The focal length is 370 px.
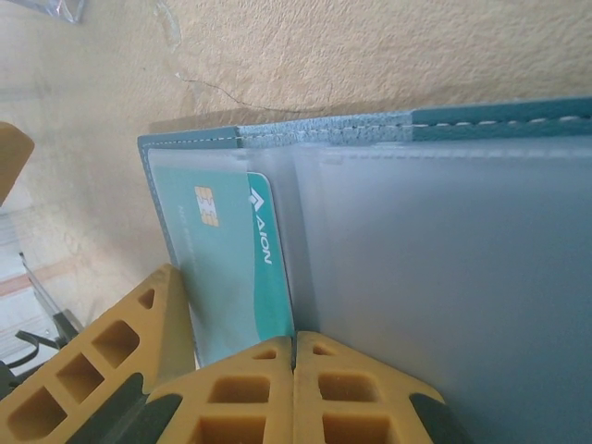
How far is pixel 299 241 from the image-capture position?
0.276 ft

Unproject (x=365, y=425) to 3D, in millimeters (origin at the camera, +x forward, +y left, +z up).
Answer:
(60, -12, -34)

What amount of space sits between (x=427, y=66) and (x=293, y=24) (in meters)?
0.030

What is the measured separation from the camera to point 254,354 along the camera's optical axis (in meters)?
0.079

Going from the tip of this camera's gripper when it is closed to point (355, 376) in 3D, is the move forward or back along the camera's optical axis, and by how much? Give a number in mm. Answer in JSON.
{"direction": "back", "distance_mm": 22}

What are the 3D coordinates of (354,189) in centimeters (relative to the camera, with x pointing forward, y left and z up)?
(7.0, -1.2, 0.6)

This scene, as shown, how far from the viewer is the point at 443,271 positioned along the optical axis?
6.3 centimetres

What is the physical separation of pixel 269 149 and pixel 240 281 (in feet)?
0.128

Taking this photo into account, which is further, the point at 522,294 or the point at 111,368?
the point at 111,368

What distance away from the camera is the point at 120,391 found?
3.72 inches

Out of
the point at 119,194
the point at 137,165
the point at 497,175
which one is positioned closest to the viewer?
the point at 497,175

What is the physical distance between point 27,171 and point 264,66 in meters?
0.334

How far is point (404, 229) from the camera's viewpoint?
0.065 metres

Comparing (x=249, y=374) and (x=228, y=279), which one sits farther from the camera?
(x=228, y=279)

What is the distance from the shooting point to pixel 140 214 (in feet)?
0.526

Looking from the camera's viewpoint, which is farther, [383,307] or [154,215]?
[154,215]

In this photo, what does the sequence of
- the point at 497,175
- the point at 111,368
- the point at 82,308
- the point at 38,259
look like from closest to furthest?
the point at 497,175 → the point at 111,368 → the point at 82,308 → the point at 38,259

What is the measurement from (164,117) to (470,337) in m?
0.107

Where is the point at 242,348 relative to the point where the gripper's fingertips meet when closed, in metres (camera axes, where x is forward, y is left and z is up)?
(0.018, 0.016, -0.006)

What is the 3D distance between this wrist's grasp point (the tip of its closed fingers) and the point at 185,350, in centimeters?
4.4

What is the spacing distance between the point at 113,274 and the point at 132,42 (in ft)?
0.503

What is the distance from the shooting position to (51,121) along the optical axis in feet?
0.709

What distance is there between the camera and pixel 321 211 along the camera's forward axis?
0.078 m

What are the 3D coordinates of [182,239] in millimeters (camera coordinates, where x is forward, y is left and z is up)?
(116, 36, -6)

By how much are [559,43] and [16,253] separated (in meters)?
0.750

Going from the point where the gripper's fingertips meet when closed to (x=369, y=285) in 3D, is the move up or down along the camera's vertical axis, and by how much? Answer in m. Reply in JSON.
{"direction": "up", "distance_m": 0.020}

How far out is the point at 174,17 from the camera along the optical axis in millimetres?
98
